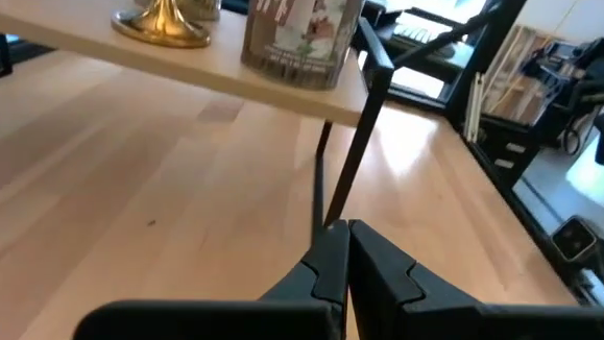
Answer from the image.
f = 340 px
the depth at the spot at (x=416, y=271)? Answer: Approx. 6.9 centimeters.
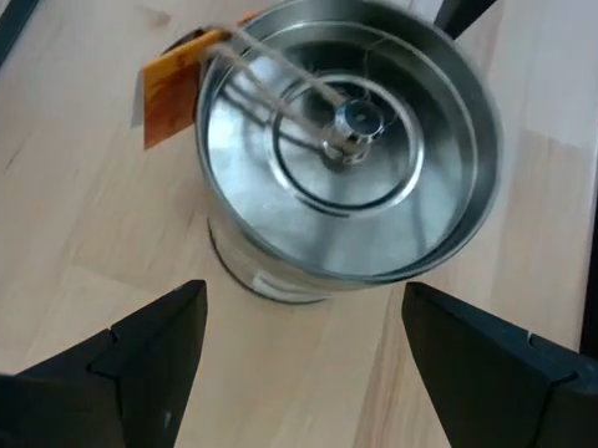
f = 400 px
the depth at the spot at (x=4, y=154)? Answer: Approx. 16.6 centimeters.
